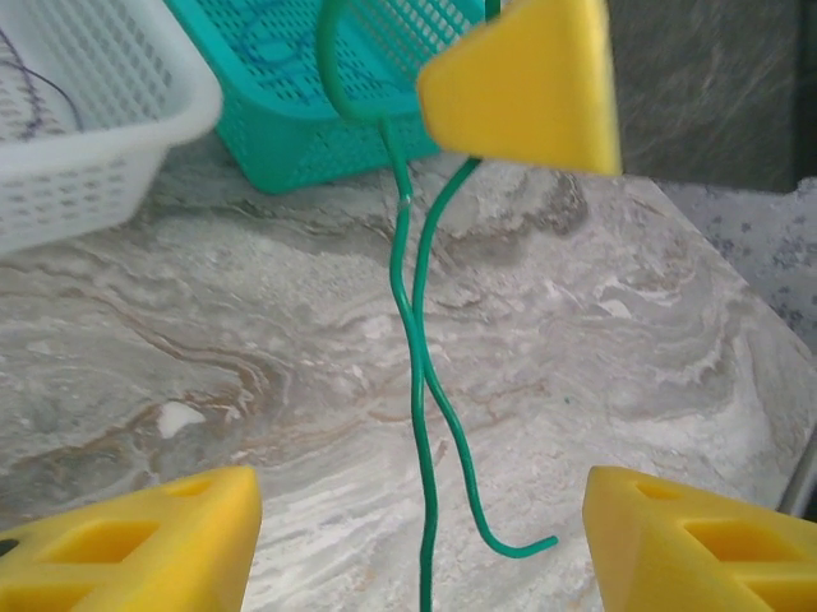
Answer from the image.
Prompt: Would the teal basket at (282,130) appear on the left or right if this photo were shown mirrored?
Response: right

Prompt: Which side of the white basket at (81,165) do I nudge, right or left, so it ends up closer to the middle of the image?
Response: left

